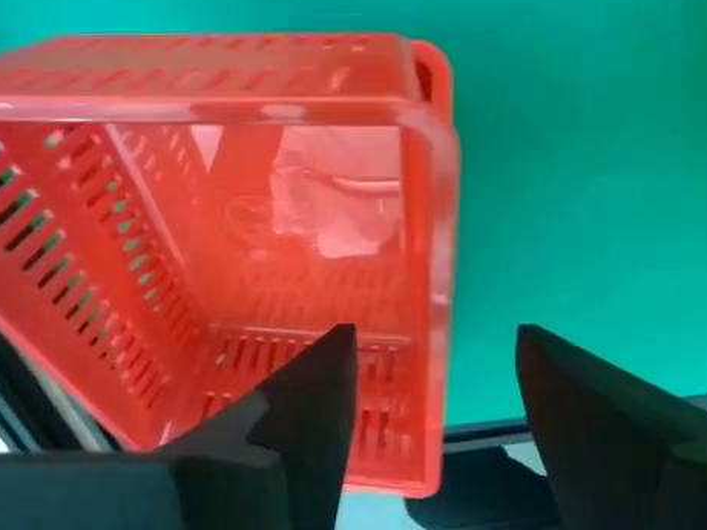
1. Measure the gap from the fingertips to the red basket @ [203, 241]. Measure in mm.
141
